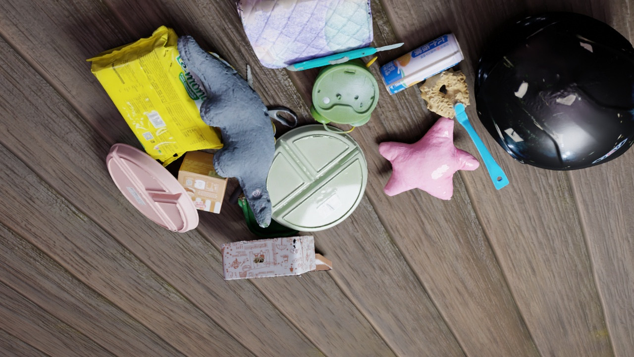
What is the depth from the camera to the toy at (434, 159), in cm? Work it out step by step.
Opposite edges: (383, 157), (475, 157)
Physical size parallel to the image plane ≈ 18.4 cm
Apparent size = 475 - 383 = 92 px
Focal length ≈ 450 px
Depth = focal length · physical size / apparent size = 450 · 18.4 / 92 = 90.0 cm
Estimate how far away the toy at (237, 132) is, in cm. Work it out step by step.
Opposite edges: (210, 53), (265, 228)
Physical size parallel to the image plane ≈ 32.3 cm
Apparent size = √((265 - 210)² + (228 - 53)²) = 183 px
Depth = focal length · physical size / apparent size = 450 · 32.3 / 183 = 79.4 cm
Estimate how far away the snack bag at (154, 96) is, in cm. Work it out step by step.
Opposite edges: (129, 43), (182, 155)
Physical size parallel to the image plane ≈ 21.8 cm
Apparent size = √((182 - 129)² + (155 - 43)²) = 124 px
Depth = focal length · physical size / apparent size = 450 · 21.8 / 124 = 79.1 cm
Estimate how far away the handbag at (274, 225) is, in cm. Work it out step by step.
Opposite edges: (238, 198), (296, 235)
Physical size parallel to the image plane ≈ 14.9 cm
Apparent size = √((296 - 238)² + (235 - 198)²) = 69 px
Depth = focal length · physical size / apparent size = 450 · 14.9 / 69 = 97.2 cm
